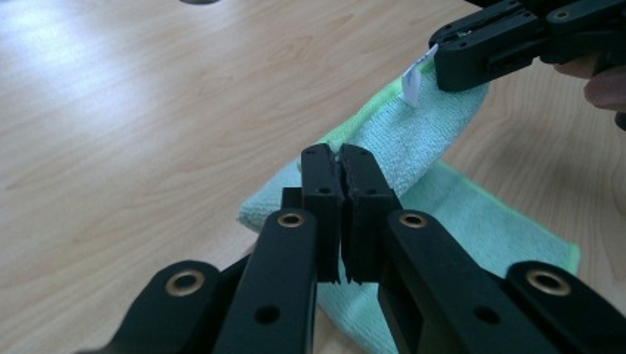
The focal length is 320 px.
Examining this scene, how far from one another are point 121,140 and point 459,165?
0.23m

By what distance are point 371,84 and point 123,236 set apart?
0.21 metres

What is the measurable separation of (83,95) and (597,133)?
400mm

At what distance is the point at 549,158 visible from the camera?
9.36 inches

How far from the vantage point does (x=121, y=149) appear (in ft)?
0.65

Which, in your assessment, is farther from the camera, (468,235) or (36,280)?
(468,235)

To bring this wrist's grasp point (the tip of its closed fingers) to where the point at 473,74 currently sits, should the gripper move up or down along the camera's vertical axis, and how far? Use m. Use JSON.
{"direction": "up", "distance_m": 0.048}

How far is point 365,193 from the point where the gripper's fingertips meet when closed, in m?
0.05

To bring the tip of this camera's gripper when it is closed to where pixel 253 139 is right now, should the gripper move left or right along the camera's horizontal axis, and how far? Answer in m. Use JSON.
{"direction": "left", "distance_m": 0.050}

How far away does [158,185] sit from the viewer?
7.35 inches

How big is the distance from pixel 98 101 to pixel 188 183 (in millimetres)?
102

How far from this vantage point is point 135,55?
26.0 cm

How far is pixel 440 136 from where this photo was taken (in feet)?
0.46

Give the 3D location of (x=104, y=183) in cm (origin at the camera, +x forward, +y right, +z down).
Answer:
(18.3, -12.0, 0.4)

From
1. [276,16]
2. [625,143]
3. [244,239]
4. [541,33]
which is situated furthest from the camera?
[276,16]

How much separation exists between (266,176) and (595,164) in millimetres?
245

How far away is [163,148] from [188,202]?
0.153 ft

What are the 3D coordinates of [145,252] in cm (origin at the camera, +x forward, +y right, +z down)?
(16.2, -8.5, 3.8)

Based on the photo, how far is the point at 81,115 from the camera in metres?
0.21

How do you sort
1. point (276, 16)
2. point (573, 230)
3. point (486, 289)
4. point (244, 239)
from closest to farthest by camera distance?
point (486, 289)
point (244, 239)
point (573, 230)
point (276, 16)

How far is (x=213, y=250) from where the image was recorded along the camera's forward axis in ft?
0.55

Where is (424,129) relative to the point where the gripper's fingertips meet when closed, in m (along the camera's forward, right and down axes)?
(0.028, 0.039, -0.023)

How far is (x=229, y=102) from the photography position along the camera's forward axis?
0.777ft

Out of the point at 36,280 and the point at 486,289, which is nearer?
the point at 486,289

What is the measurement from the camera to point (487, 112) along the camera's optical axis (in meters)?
0.26

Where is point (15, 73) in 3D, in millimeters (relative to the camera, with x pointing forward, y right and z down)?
(232, -216, -76)

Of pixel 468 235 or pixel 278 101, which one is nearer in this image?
pixel 468 235
